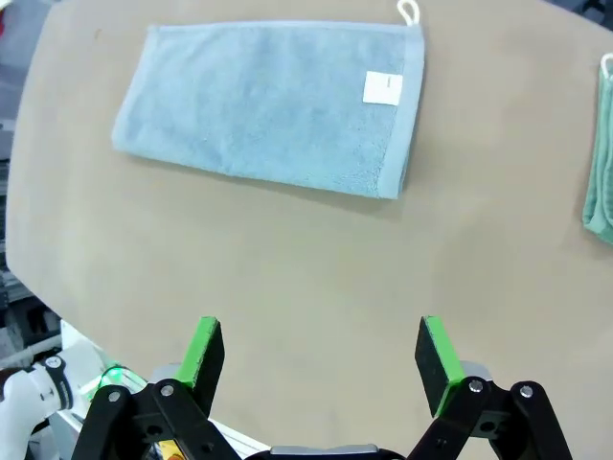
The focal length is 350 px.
distance from camera to the spot at column 480, row 250 (centimeters)? Digits only.
=> 30
How far does the camera sit from the spot at column 240, row 51 (centimeters)? Digits only.
=> 35
Let me know whether the spot at column 327, row 48 is farther from the camera than 80 centimeters.
=> no
At what distance from the camera does the spot at column 400, row 398 appear (centimeters)? Digits only.
=> 34
Report the depth value at the spot at column 308, row 337. (in centimeters) Digits only.
=> 36
Is the spot at column 295, row 120 at less than 60 centimeters from the camera?
=> yes
Distance of the spot at column 303, row 139 from camera < 60 centimeters?
=> yes
